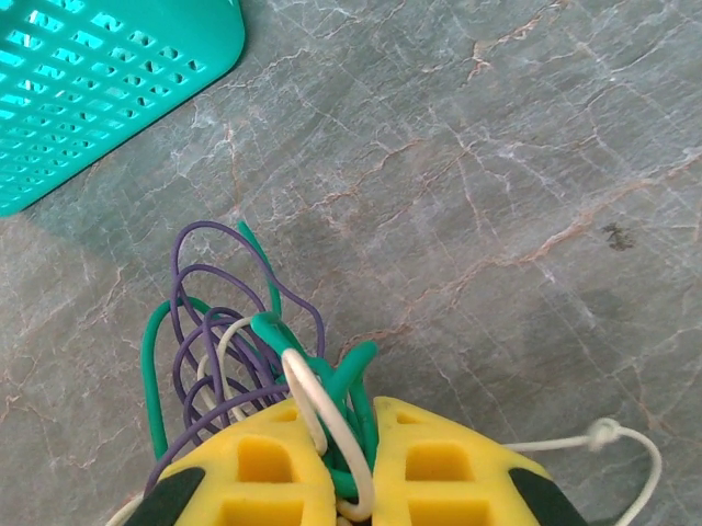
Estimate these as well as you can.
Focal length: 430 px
1. What's the camera depth reading for the spot at pixel (466, 362)?
I'd say 13.1 cm.
2. From the viewpoint of this shot, is the spot at pixel (645, 264) under 9.1 cm away?
No
3. Report the point-to-point distance between the spot at pixel (260, 461) and the spot at pixel (446, 193).
About 10.2 cm apart.
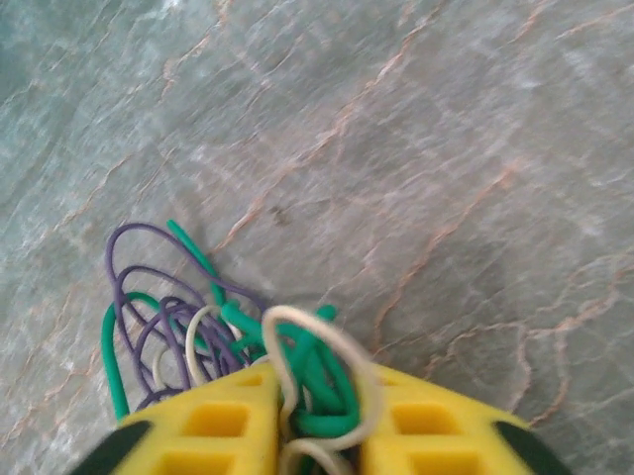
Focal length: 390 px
4. What's the camera depth reading for the spot at pixel (613, 224)?
I'd say 9.6 cm.
5. From the viewpoint of this shot, is the spot at pixel (136, 345) under 20 cm away?
Yes
6. Report the point-to-point distance between the spot at pixel (351, 100) and the spot at pixel (443, 420).
About 9.3 cm apart.
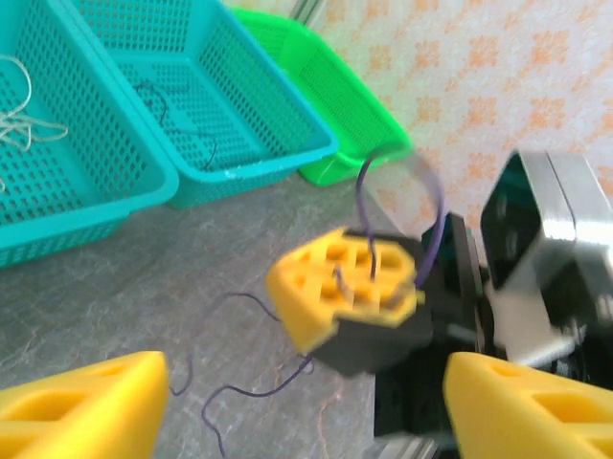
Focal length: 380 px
7. What's the camera depth reading for the spot at pixel (198, 267)?
I'd say 42.9 cm.
8. From the viewpoint of this shot, is the spot at pixel (156, 37) under 110 cm away?
Yes
9. Report the point-to-point distance between the spot at pixel (156, 37) and the spot at pixel (257, 126).
About 20.7 cm apart.
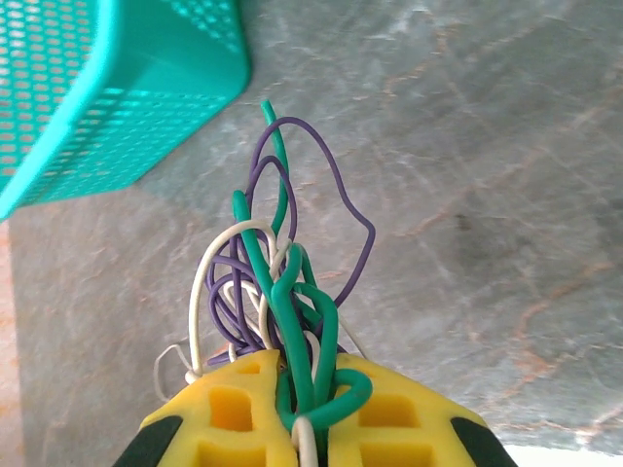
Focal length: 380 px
10. What's the camera depth reading for the spot at pixel (420, 27)?
I'd say 17.7 cm.
11. From the viewpoint of this shot, is the spot at pixel (86, 283) under 73 cm away?
Yes
12. Report the point-to-point distance between the spot at pixel (420, 27) and the spot at pixel (86, 283).
About 43.1 cm apart.
